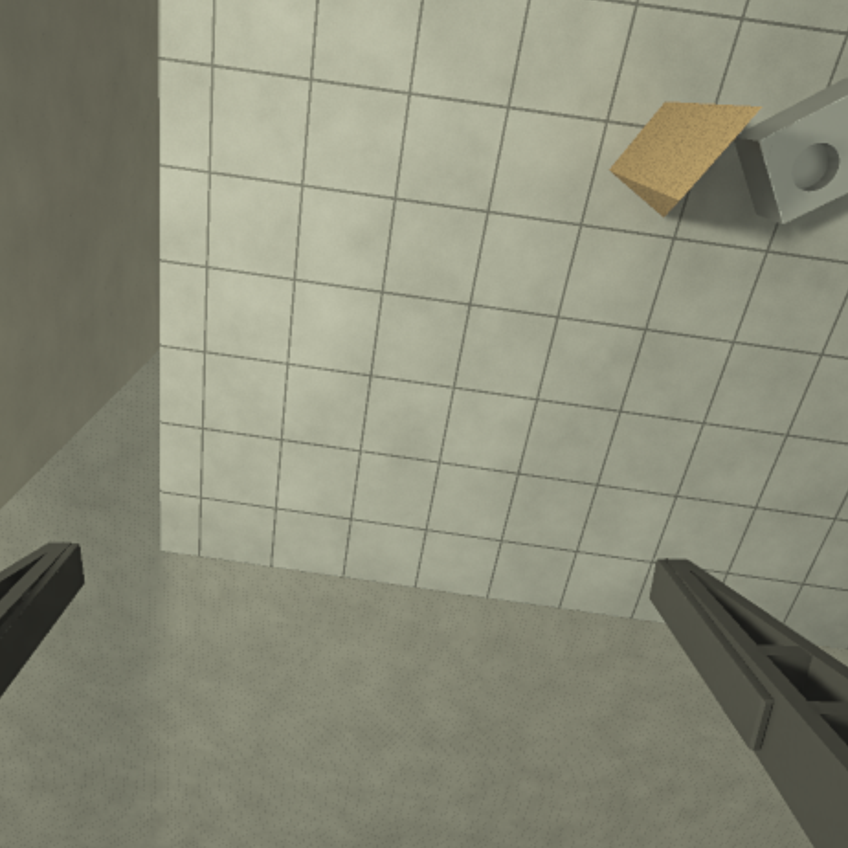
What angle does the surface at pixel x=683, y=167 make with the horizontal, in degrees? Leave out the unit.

90

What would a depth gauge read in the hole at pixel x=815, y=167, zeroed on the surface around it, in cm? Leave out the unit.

1.2

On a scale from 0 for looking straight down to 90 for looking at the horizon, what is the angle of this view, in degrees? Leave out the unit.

23

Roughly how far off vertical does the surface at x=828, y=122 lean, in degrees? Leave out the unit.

90

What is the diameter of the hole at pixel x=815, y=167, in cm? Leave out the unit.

2.3

